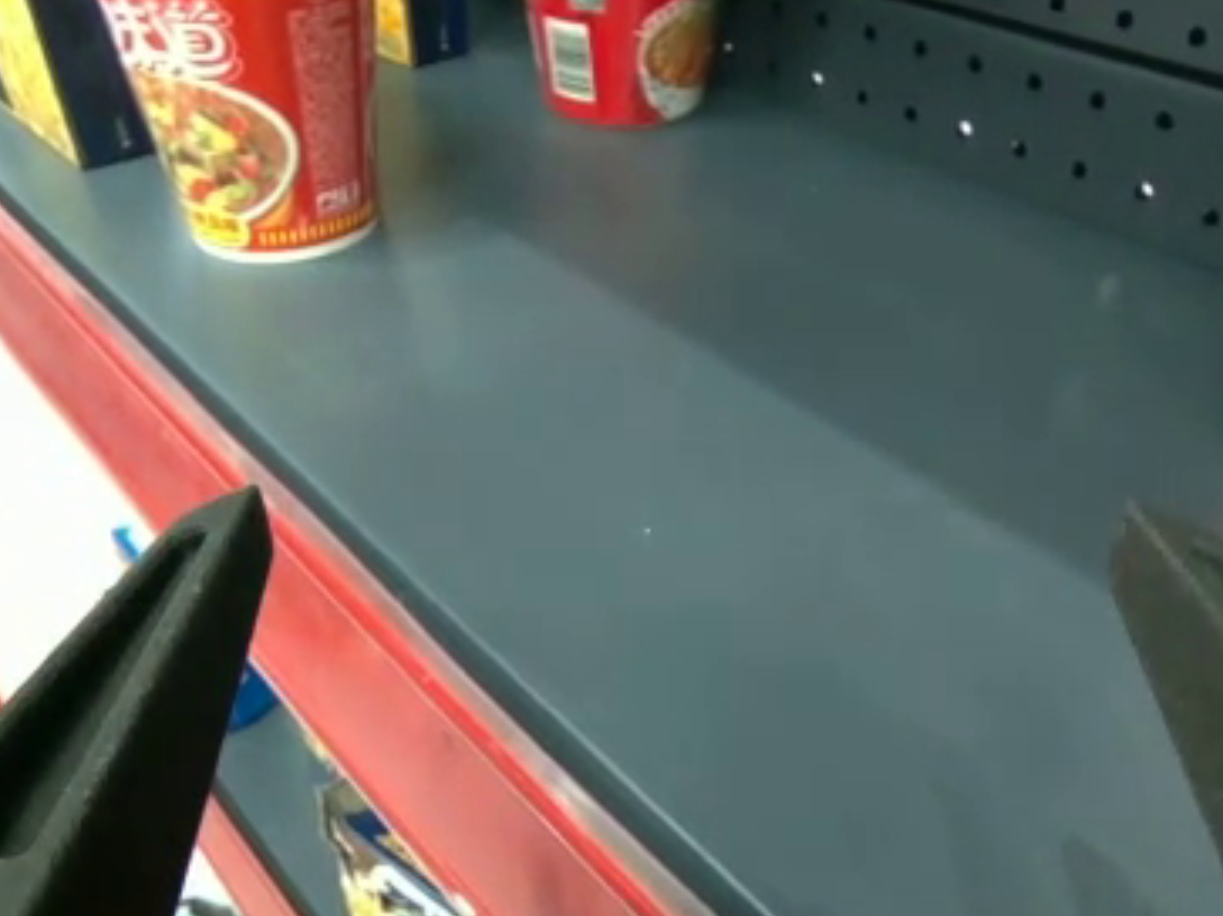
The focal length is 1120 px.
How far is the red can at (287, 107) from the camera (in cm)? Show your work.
Real size: about 6.9 cm
Endpoints: (145, 110), (371, 106)
Size in the image = sqrt((371 - 145)^2 + (110 - 106)^2) = 226 px
Distance = focal length * real size / size in the image = 1120 * 6.9 / 226 = 34.2 cm
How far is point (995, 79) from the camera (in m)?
0.41
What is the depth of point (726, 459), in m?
0.31
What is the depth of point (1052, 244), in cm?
39.4
